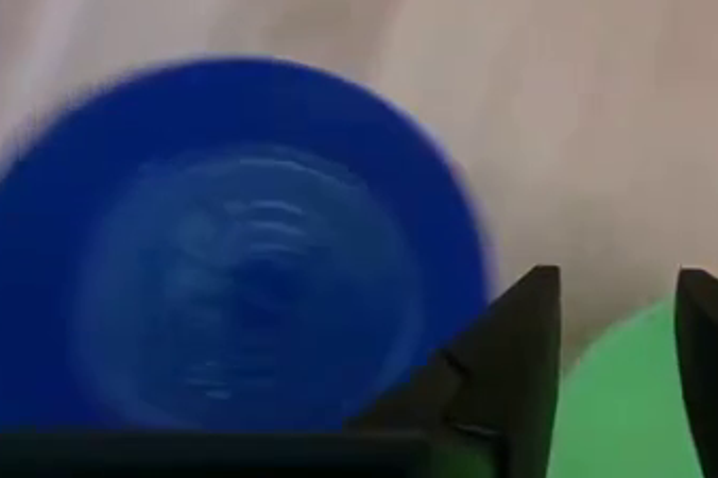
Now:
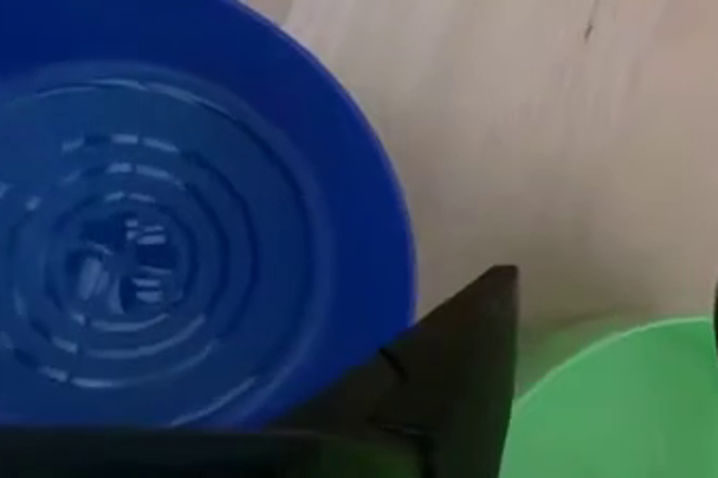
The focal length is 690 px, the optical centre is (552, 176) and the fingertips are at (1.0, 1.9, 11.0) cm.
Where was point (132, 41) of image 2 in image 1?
[270, 121]
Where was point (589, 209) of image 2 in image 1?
[613, 227]
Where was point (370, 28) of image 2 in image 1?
[431, 89]
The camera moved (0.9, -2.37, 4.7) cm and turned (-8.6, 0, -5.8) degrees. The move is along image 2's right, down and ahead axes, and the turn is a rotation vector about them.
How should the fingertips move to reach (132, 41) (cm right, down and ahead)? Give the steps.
Match in image 1: (270, 121)
Lens distortion: small
With the camera's turn undone = (270, 121) rotated by (8.6, 0, 5.8) degrees = (275, -14)
Parallax in x = 275 − 132 = 143 px
Pixels from centre = 275 − 552 = -277 px
Depth = (focal length × move right − pixels from centre × move ahead) / parallax = (690 × 0.9 − (-277) × 4.7) / 143 = (621 − (-1301.9)) / 143 = 1922.9 / 143 = 13.4 cm
Right of the camera = (x − centre x) × depth / focal length = (132 − 552) × 13.4 / 690 = -8.2 cm
Down from the camera = (y − centre y) × depth / focal length = (41 − 176) × 13.4 / 690 = -2.6 cm
Offset = (right, down, depth) − fingertips = (-8.2, -2.6, 13.4) − (1.0, 1.9, 11.0) = (-9.2, -4.5, 2.4) cm
Between the fingers? no
